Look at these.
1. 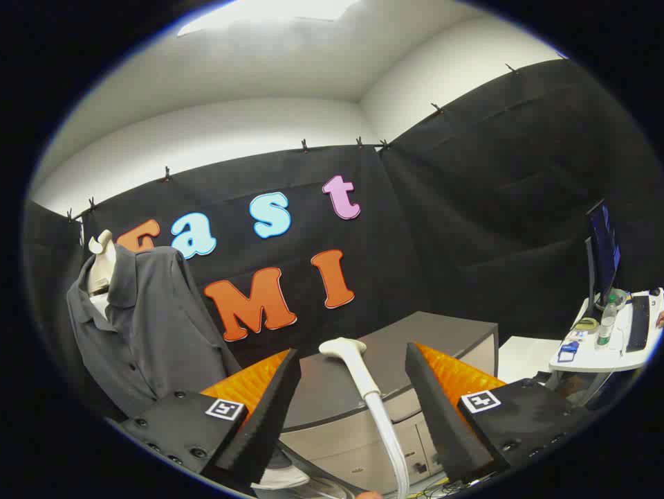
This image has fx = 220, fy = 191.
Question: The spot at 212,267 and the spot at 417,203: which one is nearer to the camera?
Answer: The spot at 212,267.

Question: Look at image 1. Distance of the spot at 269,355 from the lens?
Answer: 36.3 inches.

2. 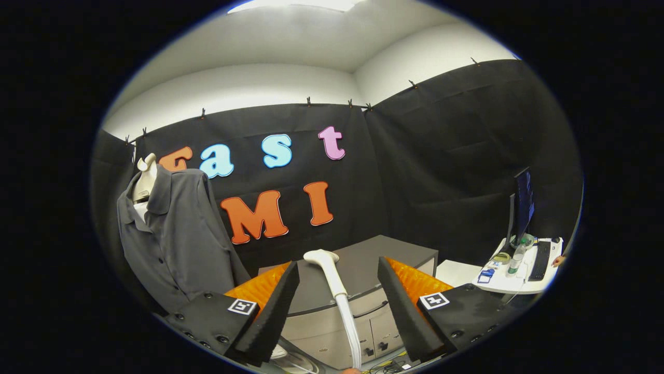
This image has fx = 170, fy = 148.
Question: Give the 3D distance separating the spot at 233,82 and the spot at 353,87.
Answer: 65.9 inches.

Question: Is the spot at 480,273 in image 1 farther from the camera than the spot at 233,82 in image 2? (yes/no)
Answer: No.

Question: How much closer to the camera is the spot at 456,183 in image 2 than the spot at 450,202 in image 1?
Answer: 8.7 inches.

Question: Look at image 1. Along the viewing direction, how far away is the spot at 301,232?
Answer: 44.7 inches.

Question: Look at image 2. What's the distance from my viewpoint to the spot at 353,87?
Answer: 78.9 inches.

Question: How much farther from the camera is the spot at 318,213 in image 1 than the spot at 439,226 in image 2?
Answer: 10.0 inches.

